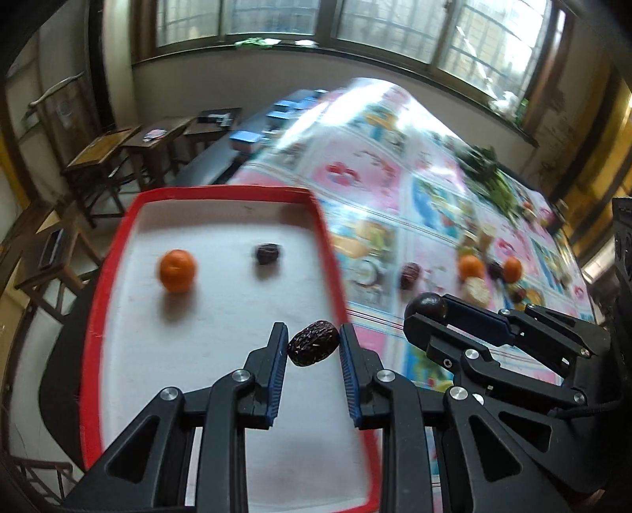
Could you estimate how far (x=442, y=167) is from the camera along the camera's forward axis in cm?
41.0

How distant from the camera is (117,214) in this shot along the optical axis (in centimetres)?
108.0

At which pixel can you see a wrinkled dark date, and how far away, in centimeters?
(313, 344), 11.2 centimeters

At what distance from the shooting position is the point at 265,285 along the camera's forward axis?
209mm

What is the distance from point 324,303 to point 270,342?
114mm

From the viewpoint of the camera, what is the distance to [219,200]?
0.800 feet

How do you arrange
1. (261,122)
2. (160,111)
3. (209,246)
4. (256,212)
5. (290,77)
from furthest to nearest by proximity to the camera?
(160,111) > (290,77) > (261,122) > (256,212) > (209,246)

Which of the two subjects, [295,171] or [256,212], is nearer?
[256,212]

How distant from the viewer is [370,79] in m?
0.459

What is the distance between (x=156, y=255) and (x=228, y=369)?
132mm

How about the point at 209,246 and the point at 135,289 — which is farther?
the point at 209,246

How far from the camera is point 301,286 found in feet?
0.709

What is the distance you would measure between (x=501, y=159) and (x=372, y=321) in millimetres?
1525

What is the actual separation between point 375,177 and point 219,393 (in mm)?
339

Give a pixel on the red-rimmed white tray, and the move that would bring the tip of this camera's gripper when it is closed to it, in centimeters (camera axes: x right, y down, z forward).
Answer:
(221, 194), offset (-9.8, -11.2, 11.1)

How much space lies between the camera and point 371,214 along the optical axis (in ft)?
0.967

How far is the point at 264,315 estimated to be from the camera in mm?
193

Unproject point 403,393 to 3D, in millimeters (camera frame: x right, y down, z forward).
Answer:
(29, 41, 67)

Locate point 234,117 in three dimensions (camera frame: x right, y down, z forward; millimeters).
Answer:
(-396, -746, 1004)
